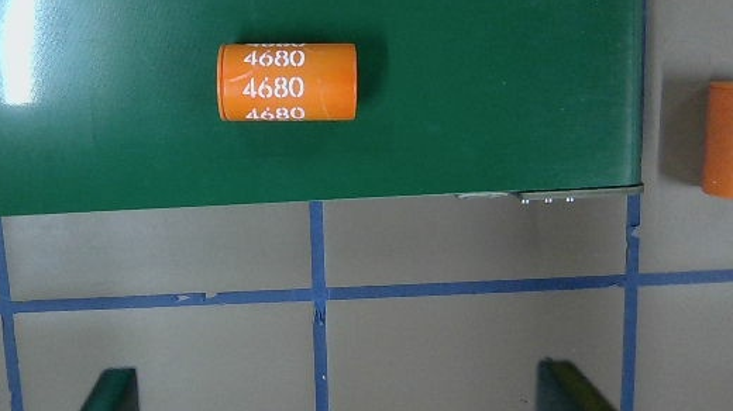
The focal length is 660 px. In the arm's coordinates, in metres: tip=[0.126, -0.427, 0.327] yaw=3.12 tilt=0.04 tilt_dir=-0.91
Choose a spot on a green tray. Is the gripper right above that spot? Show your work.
Green tray: pixel (499, 59)
Spot straight below the gripper: (315, 201)
Gap right in the image ≈ 0.115 m
Gap up in the image ≈ 0.089 m
Image right, in the arm's axes = (cos(yaw), sin(yaw)) = (cos(3.12), sin(3.12)) = (-1.000, 0.022)
Image up, in the arm's axes = (-sin(yaw), cos(yaw)) = (-0.022, -1.000)
Move = gap right · image right + gap up · image up = 0.115 · (-1.000, 0.022) + 0.089 · (-0.022, -1.000) = (-0.117, -0.086) m
Goal = tip + move = (0.126, -0.427) + (-0.117, -0.086) = (0.009, -0.513) m
Distance to move = √((-0.117)² + (-0.086)²) = 0.145 m
Lined up (within 0.02 m)? 0.145 ≥ 0.02, so no
